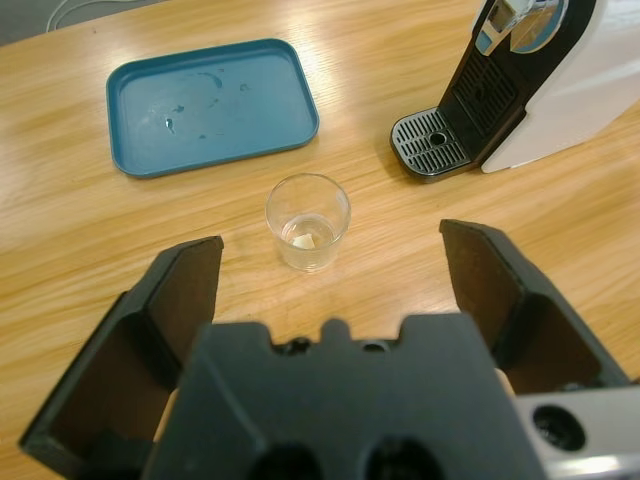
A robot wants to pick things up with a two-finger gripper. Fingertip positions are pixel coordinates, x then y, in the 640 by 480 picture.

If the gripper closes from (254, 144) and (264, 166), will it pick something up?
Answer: Yes

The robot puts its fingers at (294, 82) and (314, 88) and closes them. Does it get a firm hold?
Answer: No

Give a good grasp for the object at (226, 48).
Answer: [[192, 46], [202, 71]]

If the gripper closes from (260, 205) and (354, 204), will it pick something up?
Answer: Yes

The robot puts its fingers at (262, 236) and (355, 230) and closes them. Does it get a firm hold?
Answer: Yes

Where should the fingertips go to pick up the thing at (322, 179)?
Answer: [[259, 222], [356, 224]]

